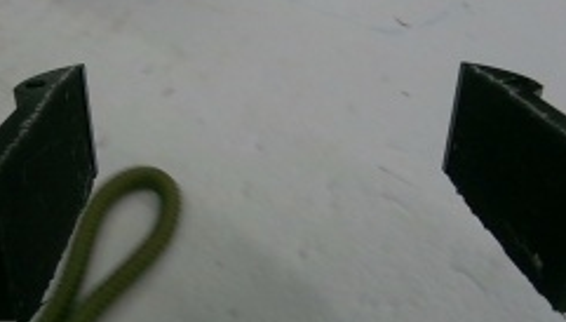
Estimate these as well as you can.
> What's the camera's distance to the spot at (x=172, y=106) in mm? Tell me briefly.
Depth: 187 millimetres.
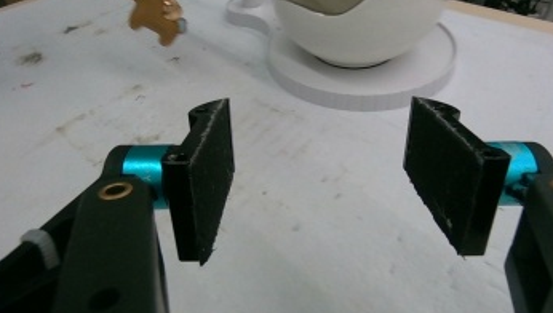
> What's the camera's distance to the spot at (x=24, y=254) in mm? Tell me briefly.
Depth: 69 millimetres.
